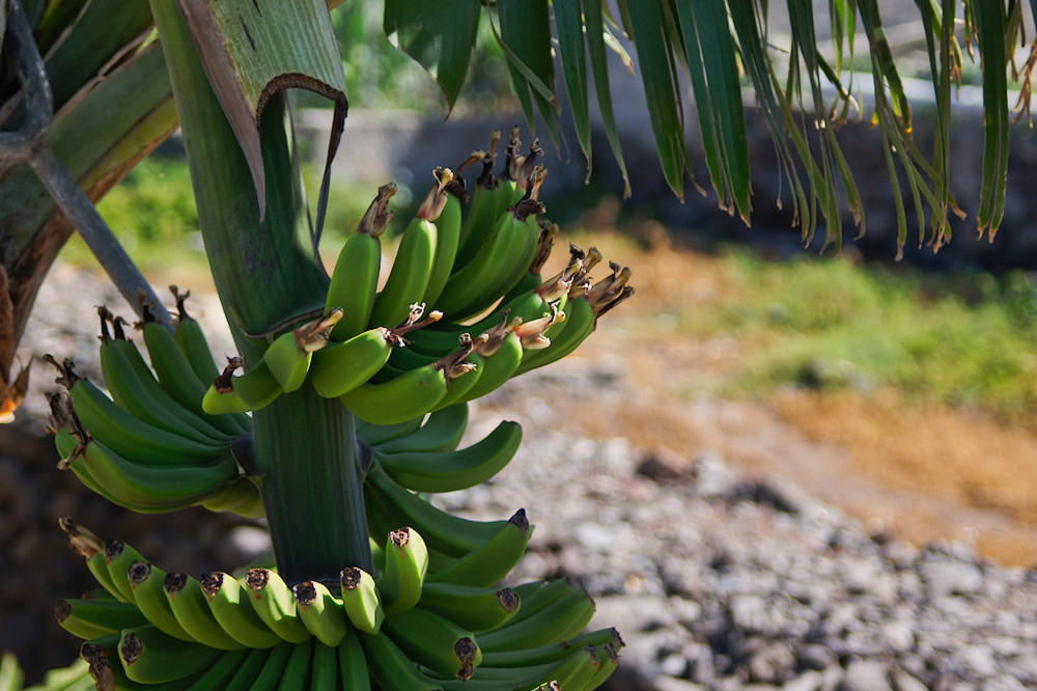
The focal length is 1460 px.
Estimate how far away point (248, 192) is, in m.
1.035
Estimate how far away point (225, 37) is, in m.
0.987
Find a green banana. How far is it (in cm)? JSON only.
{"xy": [131, 427], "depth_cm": 111.1}
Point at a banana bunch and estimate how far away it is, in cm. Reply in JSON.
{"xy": [454, 297], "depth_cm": 111.4}
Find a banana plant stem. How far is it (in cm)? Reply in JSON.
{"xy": [311, 487], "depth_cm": 110.3}
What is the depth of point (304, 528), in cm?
111.2
